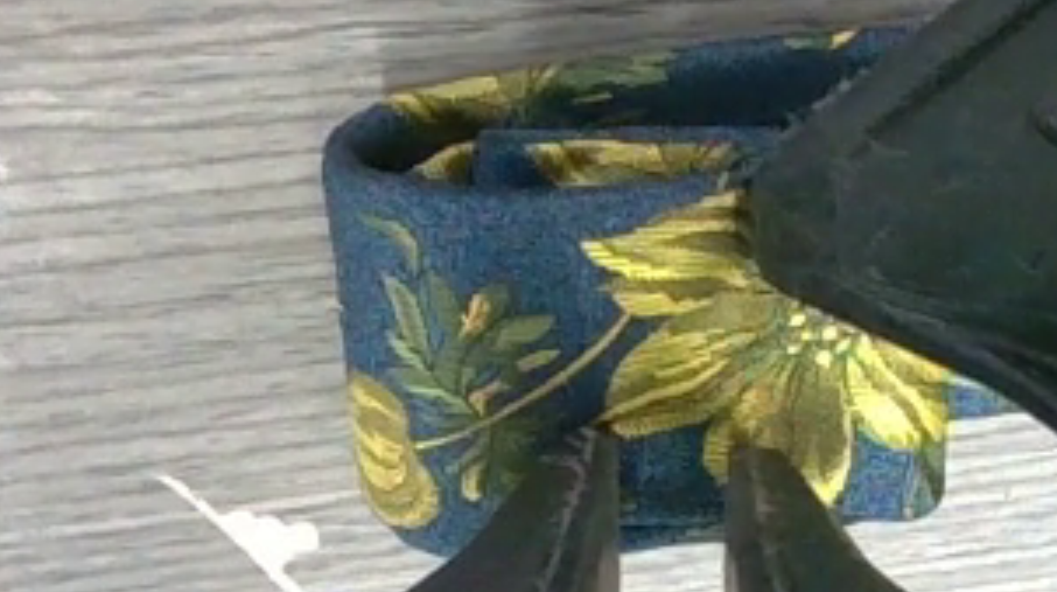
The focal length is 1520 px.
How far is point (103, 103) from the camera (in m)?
0.16
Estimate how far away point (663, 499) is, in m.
0.14
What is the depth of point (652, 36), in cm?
16.4
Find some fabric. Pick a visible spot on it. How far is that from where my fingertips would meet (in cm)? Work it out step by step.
Where the fingertips would meet: pixel (663, 479), depth ≈ 14.9 cm
Fabric: pixel (561, 306), depth ≈ 13.4 cm
Forward = object depth - fingertip depth = 13.4 - 14.9 = -1.5 cm
Right of the fingertips ≈ -0.9 cm
Down from the fingertips ≈ -1.7 cm
Distance = sqrt(forward^2 + right^2 + down^2) = sqrt((-1.5)^2 + (-0.9)^2 + (-1.7)^2) = 2.4 cm
